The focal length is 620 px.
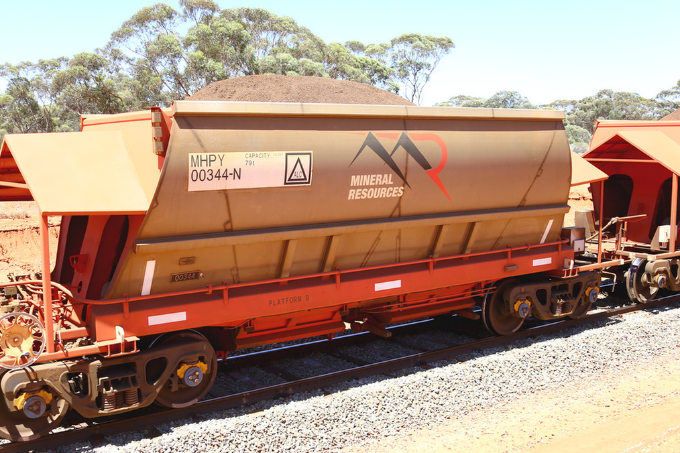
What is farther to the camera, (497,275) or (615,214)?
(615,214)

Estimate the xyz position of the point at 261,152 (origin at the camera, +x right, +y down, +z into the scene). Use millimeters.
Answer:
(-947, -896, 7499)

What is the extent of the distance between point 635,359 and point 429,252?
3.79 metres

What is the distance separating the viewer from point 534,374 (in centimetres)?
923

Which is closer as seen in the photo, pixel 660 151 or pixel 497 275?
pixel 497 275

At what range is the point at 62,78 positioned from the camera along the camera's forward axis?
4422 cm

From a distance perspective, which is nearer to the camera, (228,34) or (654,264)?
(654,264)

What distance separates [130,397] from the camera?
23.5 feet

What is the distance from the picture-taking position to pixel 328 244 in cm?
844

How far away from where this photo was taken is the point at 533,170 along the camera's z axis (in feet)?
33.6

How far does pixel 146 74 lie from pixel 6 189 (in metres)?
35.3

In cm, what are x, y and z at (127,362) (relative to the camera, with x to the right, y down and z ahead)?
(-253, 162, 725)

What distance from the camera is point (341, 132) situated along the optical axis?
8.16m

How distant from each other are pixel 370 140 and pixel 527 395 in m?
4.17

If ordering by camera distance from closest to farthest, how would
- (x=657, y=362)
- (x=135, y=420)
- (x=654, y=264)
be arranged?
(x=135, y=420), (x=657, y=362), (x=654, y=264)

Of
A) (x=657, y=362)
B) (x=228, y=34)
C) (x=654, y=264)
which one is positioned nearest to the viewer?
(x=657, y=362)

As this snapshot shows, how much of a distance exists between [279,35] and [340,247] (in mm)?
45654

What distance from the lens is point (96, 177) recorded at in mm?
6803

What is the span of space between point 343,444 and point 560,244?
6.09m

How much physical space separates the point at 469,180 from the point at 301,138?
2.96 metres

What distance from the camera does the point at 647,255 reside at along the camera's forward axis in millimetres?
12764

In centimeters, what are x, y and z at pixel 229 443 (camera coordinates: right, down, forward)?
(-123, 243, 683)

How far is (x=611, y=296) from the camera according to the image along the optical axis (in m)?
14.0
